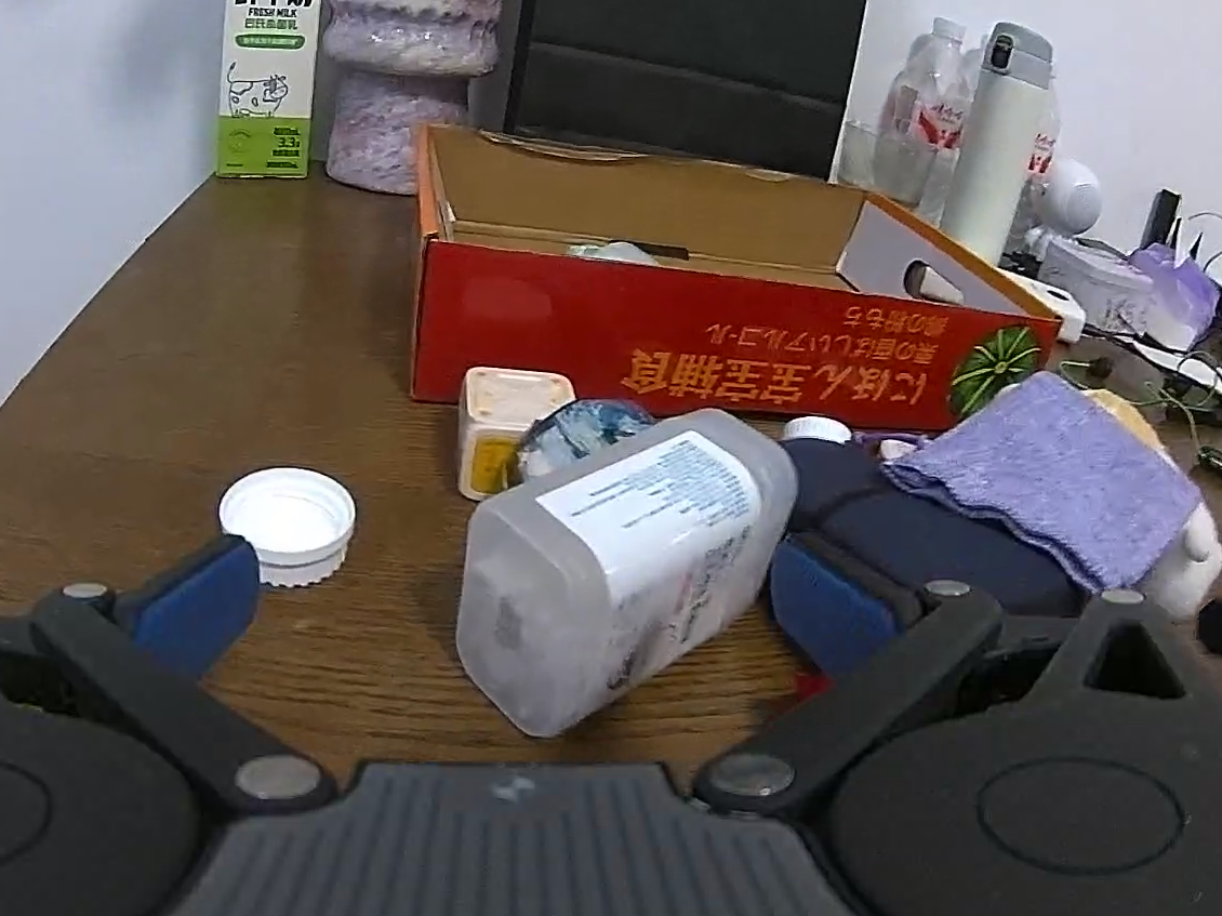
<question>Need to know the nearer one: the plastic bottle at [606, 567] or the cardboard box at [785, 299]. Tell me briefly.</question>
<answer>The plastic bottle is nearer the lens.</answer>
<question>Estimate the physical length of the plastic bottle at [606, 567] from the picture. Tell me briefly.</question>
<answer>Roughly 4.0 inches.</answer>
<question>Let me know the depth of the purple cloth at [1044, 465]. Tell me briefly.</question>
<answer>9.6 inches or so.</answer>
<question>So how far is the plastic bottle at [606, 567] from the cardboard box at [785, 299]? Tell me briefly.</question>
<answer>The distance is about 7.6 inches.</answer>
